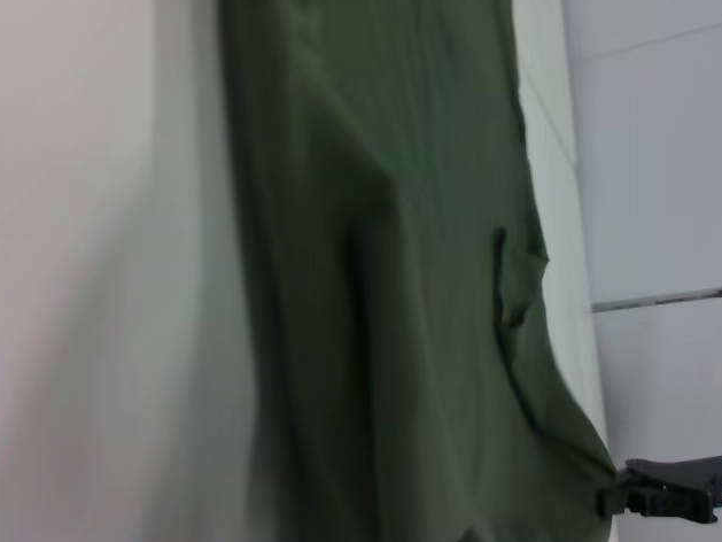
I'd like the distance from the camera to the spot at (703, 64). (Unit: centimetres) Reply in plain English. 99.0 cm or so.
Camera-to-spot at (37, 226) range in centimetres? Reply in plain English. About 16.2 cm from the camera.
How far off is the spot at (549, 328) from whoever took this picture in centimetres? Reply in plain English. That's 68.6 cm.
Tell me the distance from the camera to the spot at (230, 409). (Unit: centimetres) Reply in plain English. I'd estimate 21.8 cm.
Camera distance of the spot at (655, 301) in centimetres? Reply in plain English. The camera is 94.6 cm from the spot at (655, 301).
How far away does the spot at (688, 354) sit from the point where this was shot in centimetres? Reply in plain English. Looks like 91.3 cm.
How long would a straight line from the spot at (655, 301) to the spot at (549, 328) be in centimetres? Reply in plain English. Approximately 33.5 cm.
From where this photo was taken, how far away is the spot at (707, 439) in centimetres? Reply in plain English. Somewhere near 88.4 cm.
